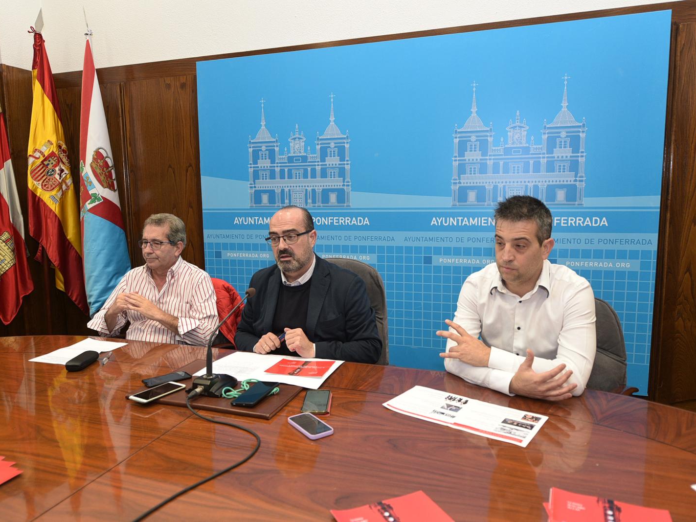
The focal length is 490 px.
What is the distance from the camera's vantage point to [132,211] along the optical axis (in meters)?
3.72

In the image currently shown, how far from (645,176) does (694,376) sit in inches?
45.2

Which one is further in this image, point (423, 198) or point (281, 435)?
point (423, 198)

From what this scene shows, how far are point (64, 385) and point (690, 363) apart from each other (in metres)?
3.07

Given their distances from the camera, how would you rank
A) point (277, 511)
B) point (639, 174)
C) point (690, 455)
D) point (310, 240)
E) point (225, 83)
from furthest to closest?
1. point (225, 83)
2. point (639, 174)
3. point (310, 240)
4. point (690, 455)
5. point (277, 511)

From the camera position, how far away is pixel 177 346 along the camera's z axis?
1.96 m

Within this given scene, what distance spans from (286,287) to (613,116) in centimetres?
203

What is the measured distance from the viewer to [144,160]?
362 cm

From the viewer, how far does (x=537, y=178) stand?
113 inches

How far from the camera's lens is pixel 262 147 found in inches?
132

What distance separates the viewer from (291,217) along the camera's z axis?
214 centimetres

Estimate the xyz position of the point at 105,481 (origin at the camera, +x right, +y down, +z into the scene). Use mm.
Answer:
(-495, 450, 976)

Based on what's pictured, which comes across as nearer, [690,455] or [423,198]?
[690,455]

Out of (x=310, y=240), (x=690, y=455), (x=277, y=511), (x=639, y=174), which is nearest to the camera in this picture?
(x=277, y=511)

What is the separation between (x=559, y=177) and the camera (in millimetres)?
2845

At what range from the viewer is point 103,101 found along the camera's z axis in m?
3.64

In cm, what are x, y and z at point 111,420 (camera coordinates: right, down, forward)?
(-62, 42, 125)

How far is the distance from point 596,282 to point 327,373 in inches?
78.7

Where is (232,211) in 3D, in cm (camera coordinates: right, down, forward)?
(-83, -36, 345)

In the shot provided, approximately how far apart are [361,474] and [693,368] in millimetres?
2594

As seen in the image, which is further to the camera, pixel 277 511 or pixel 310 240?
pixel 310 240

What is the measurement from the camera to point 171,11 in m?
3.51

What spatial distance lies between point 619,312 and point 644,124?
3.44ft
